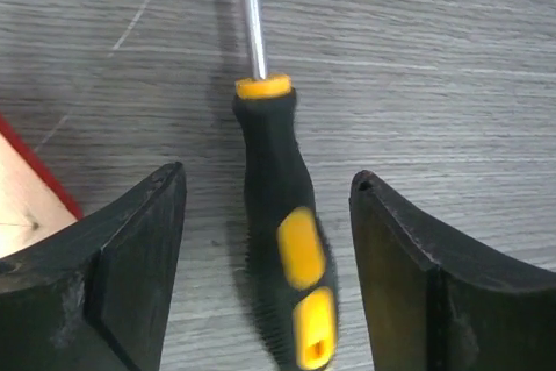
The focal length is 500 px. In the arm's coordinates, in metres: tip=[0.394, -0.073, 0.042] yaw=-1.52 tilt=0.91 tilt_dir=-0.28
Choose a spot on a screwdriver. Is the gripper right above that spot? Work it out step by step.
Screwdriver: at (290, 258)
Going straight down, the gripper lands at: (249, 174)
Error right in the image ~ 0.007 m
Error up in the image ~ -0.023 m
Image right, in the arm's axes = (cos(yaw), sin(yaw)) = (cos(-1.52), sin(-1.52)) = (0.051, -0.999)
Image up, in the arm's axes = (-sin(yaw), cos(yaw)) = (0.999, 0.051)
Move = error right * image right + error up * image up = 0.007 * (0.051, -0.999) + (-0.023) * (0.999, 0.051) = (-0.023, -0.008) m
Target = tip + move = (0.394, -0.073) + (-0.023, -0.008) = (0.371, -0.081) m
Length of the move = sqrt((-0.023)**2 + (-0.008)**2) = 0.024 m
Lined up (within 0.02 m)? 0.024 >= 0.02, so no
